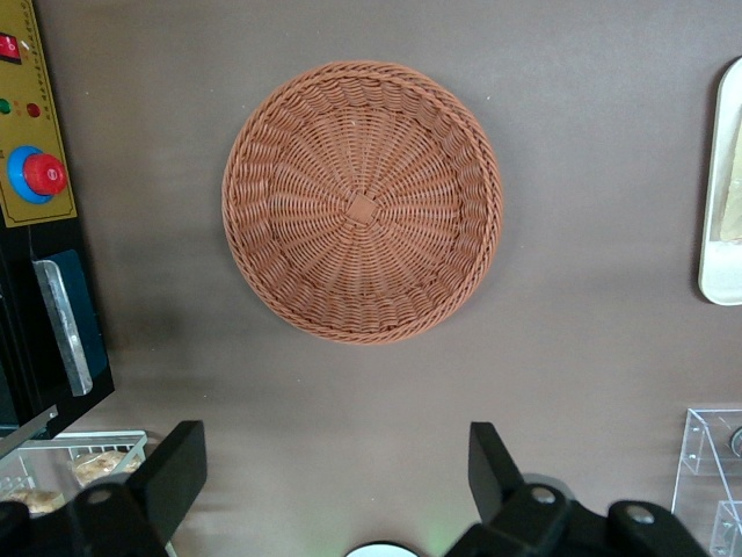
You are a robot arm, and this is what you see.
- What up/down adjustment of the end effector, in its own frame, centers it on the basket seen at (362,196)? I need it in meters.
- 0.092m up
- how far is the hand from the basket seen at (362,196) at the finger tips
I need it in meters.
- 0.374m
